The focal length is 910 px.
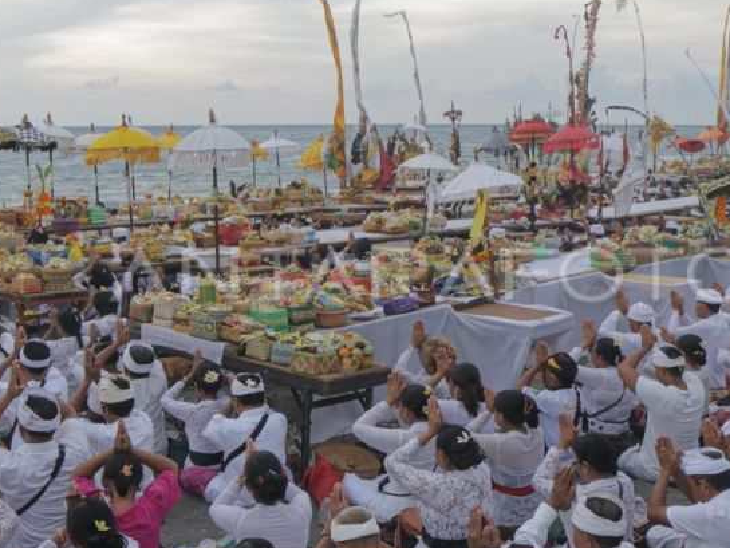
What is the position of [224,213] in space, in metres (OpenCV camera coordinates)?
(-2.93, -1.26, 19.25)

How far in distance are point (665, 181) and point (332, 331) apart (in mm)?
27044

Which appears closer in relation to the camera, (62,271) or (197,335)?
(197,335)

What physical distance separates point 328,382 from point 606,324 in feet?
11.5

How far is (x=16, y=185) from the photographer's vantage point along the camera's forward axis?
59343 mm

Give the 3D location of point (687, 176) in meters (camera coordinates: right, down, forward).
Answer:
(12.39, -3.76, 34.01)

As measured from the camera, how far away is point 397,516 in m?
6.27

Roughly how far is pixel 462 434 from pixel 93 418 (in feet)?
10.7

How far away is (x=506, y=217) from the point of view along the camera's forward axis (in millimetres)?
19409

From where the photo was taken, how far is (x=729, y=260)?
45.9ft

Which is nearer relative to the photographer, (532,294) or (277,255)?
(532,294)

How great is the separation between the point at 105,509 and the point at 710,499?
3.18 metres

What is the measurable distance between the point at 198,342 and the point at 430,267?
342 cm

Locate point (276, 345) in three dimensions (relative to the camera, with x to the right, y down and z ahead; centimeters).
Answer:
(-80, 65, 834)

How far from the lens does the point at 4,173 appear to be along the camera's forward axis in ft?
229

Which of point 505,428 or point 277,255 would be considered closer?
point 505,428

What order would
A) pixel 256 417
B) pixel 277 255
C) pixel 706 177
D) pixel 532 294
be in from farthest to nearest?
1. pixel 706 177
2. pixel 277 255
3. pixel 532 294
4. pixel 256 417

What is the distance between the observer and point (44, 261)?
12264 mm

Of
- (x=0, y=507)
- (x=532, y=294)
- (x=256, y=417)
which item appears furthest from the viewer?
(x=532, y=294)

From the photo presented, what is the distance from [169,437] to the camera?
28.7 feet

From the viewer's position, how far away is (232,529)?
196 inches

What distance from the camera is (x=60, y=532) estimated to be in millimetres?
4334

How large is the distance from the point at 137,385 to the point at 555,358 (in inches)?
138
